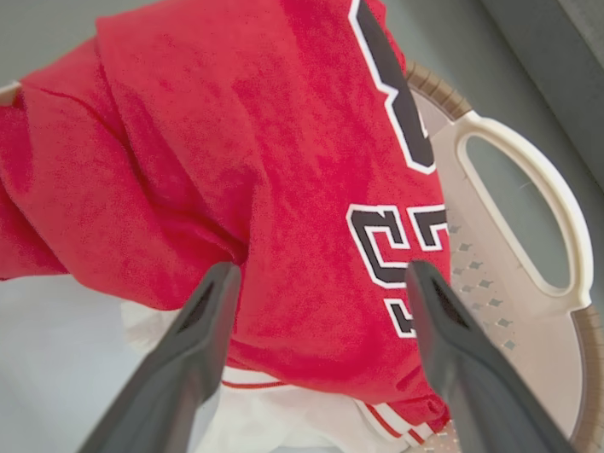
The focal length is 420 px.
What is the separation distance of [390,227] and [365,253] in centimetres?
1.6

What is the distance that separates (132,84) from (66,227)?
2.16 inches

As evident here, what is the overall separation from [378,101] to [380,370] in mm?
118

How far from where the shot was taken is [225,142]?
150mm

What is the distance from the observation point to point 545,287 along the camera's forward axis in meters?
0.21

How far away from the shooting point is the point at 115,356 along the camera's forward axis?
0.21 metres

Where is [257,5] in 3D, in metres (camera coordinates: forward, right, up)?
(0.160, -0.017, 0.084)

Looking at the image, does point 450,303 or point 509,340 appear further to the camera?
point 509,340

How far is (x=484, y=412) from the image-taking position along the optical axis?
0.07 meters

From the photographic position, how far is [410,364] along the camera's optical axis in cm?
18.6

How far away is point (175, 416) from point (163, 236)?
0.10 meters

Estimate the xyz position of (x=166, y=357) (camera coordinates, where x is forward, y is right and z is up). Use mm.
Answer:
(77, -25, -24)

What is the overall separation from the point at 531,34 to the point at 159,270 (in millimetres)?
410

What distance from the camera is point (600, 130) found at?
37.6 centimetres

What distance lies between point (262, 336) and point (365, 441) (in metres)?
0.10

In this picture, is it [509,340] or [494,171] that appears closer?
[509,340]

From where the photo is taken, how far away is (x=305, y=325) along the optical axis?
0.18 m

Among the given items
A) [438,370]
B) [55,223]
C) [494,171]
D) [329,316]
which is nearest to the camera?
[438,370]

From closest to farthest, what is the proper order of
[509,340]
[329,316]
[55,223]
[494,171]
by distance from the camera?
[55,223], [329,316], [509,340], [494,171]

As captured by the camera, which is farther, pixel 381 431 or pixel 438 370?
pixel 381 431

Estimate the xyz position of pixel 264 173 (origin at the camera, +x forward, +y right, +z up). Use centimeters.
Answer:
(15.3, -1.4, 1.9)

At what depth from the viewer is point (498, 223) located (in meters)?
0.23

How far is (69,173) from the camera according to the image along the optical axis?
142 mm
